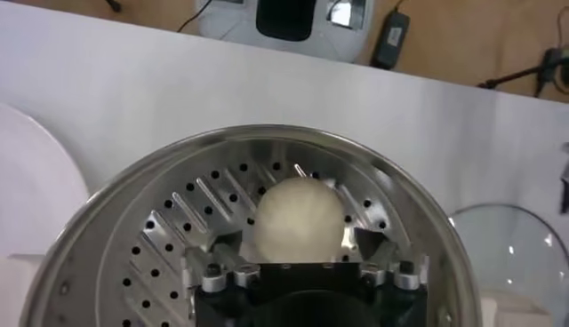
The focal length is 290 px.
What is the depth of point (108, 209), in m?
0.199
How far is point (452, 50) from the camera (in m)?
1.176
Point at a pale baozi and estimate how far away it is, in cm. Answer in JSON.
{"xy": [298, 219], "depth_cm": 20.9}
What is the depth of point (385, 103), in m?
0.416
